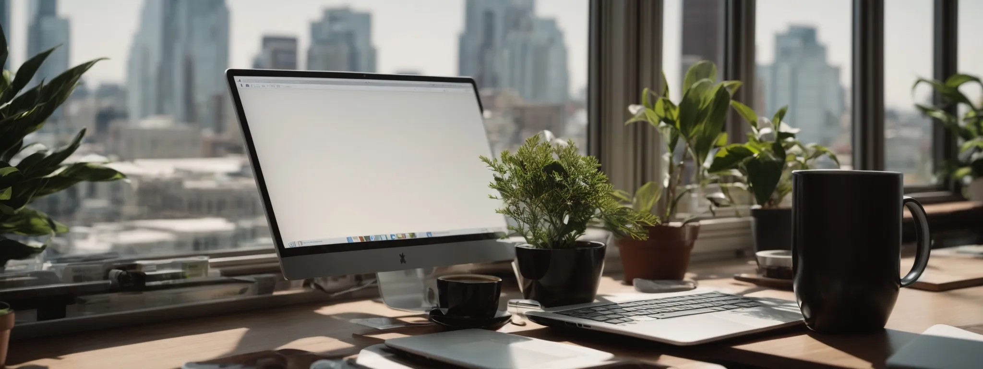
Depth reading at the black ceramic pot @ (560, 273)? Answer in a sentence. I'd estimate 5.4 ft.
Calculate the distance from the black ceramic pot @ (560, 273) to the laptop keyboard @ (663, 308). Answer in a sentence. They're about 0.5 ft apart.
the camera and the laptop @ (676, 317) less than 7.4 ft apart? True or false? true
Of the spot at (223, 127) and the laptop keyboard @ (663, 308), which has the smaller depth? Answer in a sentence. That's the laptop keyboard @ (663, 308).
